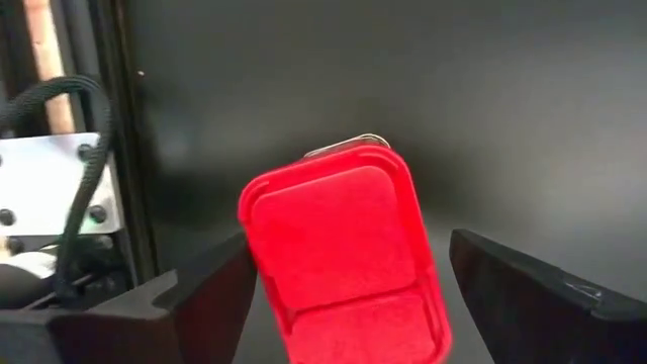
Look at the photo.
Query: Compute the up-down displacement of the red blocky spice container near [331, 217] from the gripper's pointing axis in the gripper frame. Measure in inches.
Result: up by 0.7 inches
Query: Tell me the sideways offset of the red blocky spice container relative to the end effector. Measure in inches.
Result: left by 0.3 inches
